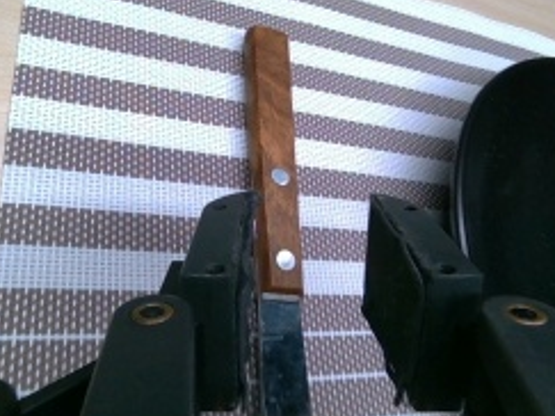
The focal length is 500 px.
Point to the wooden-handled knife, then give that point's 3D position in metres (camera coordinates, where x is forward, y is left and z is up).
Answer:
(275, 184), at (0.151, 0.001, 0.007)

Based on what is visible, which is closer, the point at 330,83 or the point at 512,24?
the point at 330,83

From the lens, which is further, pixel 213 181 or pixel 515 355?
pixel 213 181

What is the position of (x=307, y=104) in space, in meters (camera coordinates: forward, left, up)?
(0.184, -0.011, 0.038)

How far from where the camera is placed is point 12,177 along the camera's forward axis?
0.130 m

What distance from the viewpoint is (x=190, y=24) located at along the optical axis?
0.579 ft

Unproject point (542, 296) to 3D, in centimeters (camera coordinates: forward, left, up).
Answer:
(18.3, -9.7, -3.2)

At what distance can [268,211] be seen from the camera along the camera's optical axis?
0.142 meters

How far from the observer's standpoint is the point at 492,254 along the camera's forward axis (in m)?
0.177

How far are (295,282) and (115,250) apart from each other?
0.050 metres

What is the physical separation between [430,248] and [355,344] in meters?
0.078

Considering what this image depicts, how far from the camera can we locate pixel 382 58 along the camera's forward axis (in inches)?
8.38

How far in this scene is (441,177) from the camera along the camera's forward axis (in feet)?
0.649

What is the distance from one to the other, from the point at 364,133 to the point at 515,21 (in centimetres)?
14.8

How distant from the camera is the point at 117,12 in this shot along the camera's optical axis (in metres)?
0.166

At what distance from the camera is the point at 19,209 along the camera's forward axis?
12.7 centimetres

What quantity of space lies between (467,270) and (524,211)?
13.8 cm

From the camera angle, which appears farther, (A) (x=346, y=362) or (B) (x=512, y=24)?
(B) (x=512, y=24)
